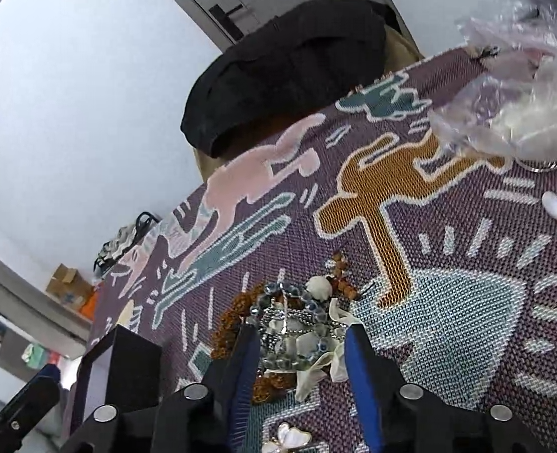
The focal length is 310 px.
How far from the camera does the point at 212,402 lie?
0.244ft

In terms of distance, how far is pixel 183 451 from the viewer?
0.175ft

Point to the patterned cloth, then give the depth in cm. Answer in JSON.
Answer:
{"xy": [469, 362], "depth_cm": 12.5}

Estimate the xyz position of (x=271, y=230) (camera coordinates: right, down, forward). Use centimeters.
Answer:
(-0.7, 0.4, 31.7)

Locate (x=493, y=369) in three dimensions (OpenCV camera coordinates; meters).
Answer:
(0.107, 0.069, 0.113)

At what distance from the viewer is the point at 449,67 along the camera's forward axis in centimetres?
30.2

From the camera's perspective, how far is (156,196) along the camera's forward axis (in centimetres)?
187.0

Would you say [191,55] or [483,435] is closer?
[483,435]

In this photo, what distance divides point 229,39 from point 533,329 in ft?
5.346

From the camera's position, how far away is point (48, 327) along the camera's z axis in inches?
88.79

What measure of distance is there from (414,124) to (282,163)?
182mm

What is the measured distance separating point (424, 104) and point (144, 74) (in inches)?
61.96

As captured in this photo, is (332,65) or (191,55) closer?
(332,65)

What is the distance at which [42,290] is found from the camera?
2278mm

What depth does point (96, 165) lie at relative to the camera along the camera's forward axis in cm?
168.0

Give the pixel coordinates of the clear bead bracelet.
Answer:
(294, 307)

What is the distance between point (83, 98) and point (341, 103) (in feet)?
5.586

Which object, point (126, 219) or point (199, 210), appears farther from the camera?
point (126, 219)

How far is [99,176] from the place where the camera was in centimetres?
173.0
